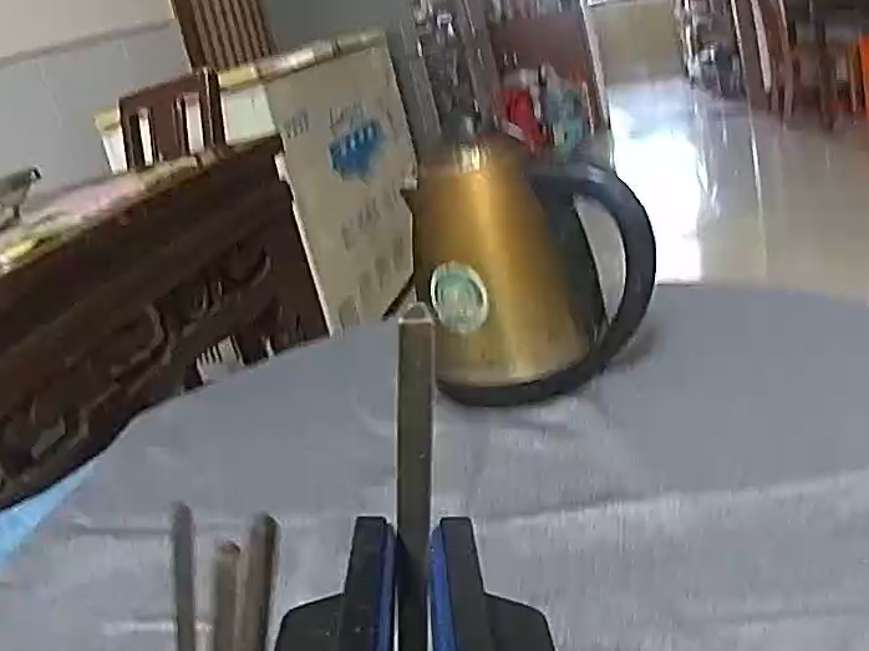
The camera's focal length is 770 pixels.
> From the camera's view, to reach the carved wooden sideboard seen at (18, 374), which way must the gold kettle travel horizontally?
Left.
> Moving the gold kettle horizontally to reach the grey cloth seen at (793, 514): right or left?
Right.
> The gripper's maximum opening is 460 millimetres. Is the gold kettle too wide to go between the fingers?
No.
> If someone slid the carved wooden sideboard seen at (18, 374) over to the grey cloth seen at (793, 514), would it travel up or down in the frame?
Down.
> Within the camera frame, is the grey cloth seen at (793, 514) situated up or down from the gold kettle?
Down.
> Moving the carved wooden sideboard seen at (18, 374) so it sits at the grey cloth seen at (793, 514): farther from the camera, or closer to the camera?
Closer.
